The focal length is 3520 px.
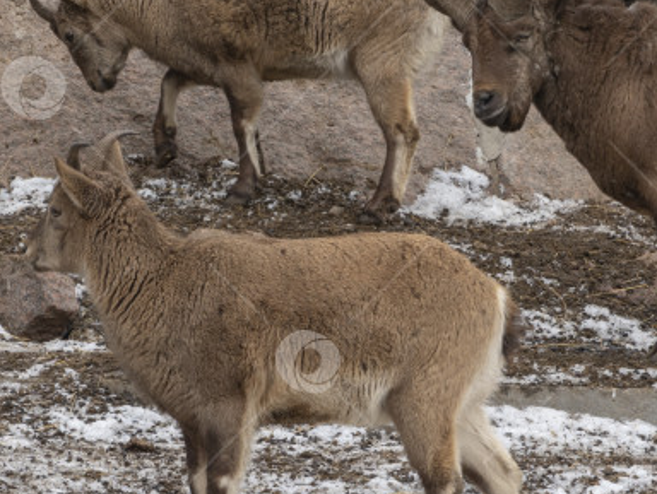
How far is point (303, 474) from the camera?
43.5ft

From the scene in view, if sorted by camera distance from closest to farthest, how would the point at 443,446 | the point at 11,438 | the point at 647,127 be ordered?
the point at 443,446 < the point at 11,438 < the point at 647,127

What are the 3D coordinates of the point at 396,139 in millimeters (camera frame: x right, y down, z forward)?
(354, -565, 18436)

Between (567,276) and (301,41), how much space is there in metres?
1.95

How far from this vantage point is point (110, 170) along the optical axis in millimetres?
12802

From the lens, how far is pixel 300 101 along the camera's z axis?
68.7 feet

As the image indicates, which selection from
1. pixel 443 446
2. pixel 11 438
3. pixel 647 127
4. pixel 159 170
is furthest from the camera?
pixel 159 170

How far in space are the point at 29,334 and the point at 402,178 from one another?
10.7 ft

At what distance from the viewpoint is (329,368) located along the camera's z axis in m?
11.2

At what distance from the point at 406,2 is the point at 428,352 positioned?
23.1 ft

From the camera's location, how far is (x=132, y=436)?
44.9 feet

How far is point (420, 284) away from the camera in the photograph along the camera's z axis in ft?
37.6

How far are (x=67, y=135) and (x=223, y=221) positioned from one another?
1.96 meters

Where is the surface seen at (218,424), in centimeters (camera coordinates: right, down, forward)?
(-35, 57, 1119)

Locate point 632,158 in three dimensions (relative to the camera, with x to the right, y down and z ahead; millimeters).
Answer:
(1389, -407, 16053)

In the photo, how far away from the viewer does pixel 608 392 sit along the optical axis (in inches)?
575

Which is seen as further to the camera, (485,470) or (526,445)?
(526,445)

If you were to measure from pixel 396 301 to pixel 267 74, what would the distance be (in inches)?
299

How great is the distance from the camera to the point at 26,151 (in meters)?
19.2

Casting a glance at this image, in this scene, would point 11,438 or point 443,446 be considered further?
point 11,438

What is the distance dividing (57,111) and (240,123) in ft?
5.17

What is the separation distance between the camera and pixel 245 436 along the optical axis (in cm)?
1126

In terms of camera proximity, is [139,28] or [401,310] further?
[139,28]
